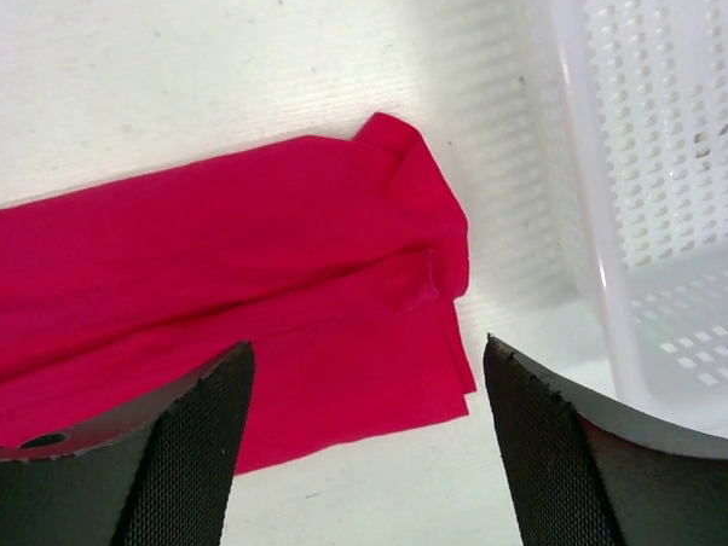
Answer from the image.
How much farther the surface at (265, 489) is than the surface at (611, 50) from the camera: 4.5 centimeters.
The surface at (585, 318) is at a depth of 31.4 centimeters.
The surface at (681, 19) has a depth from the camera of 27.3 centimeters.
The image puts the surface at (229, 307) at a depth of 27.5 centimeters.
The surface at (229, 307) and the surface at (611, 50) are 26.7 centimeters apart.
The surface at (273, 463) is at a depth of 30.3 centimeters.
The estimated depth of the surface at (318, 425) from the camera is 30.3 centimeters.
The straight-line distance between the surface at (585, 318) and the surface at (265, 489) is 24.5 centimeters.
